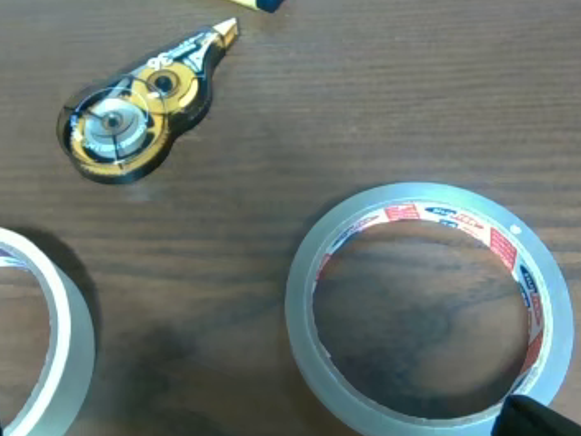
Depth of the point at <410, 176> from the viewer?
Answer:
219 millimeters
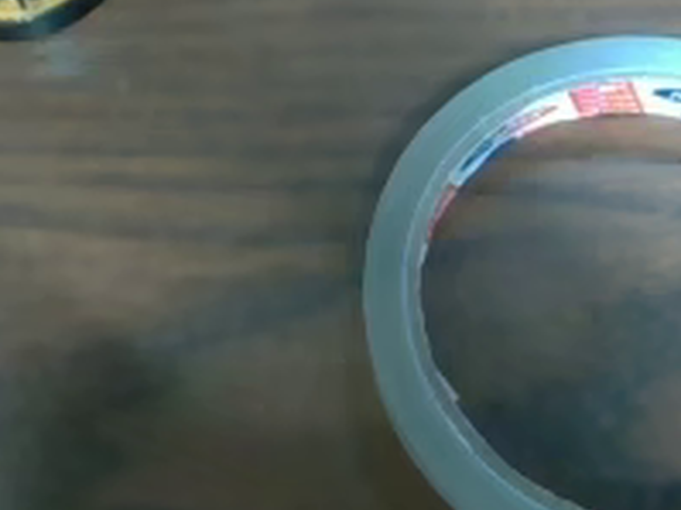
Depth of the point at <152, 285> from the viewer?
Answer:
200 millimeters
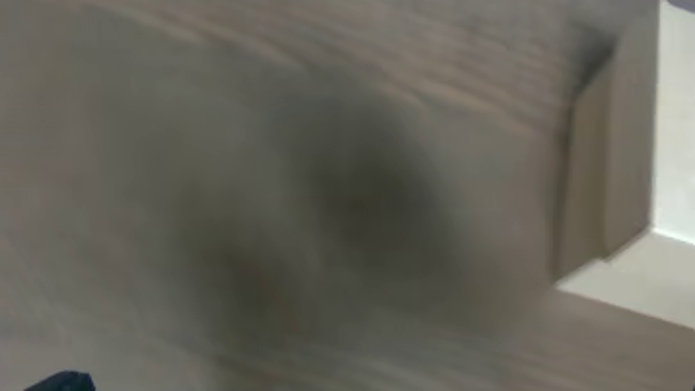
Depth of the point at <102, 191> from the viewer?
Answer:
337 millimeters
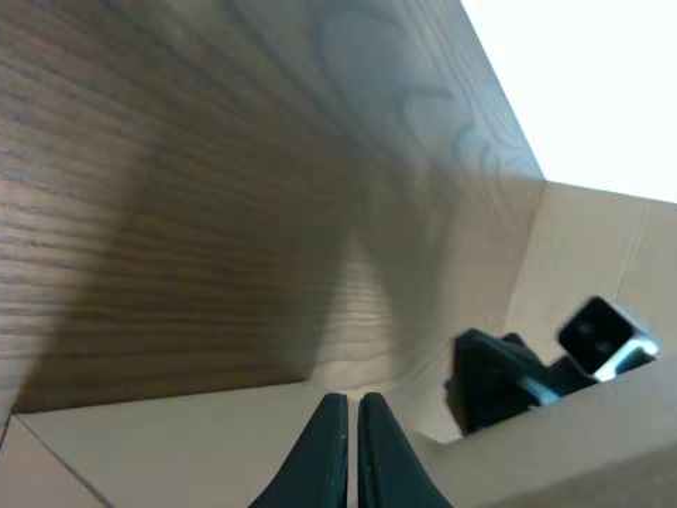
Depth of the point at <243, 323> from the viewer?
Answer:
245 millimeters
